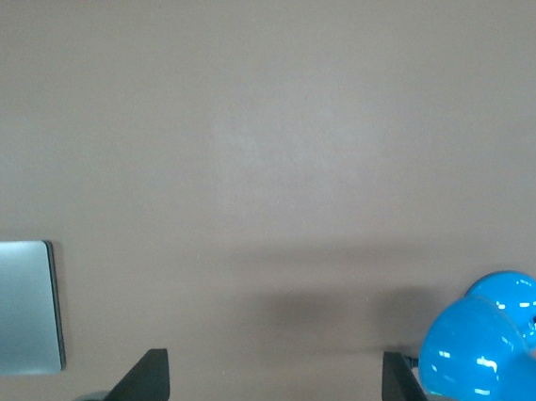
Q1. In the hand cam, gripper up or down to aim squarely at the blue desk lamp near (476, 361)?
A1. Down.

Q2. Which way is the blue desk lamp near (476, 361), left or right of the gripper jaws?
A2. Right.

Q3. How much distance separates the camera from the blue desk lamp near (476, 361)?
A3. About 326 millimeters.

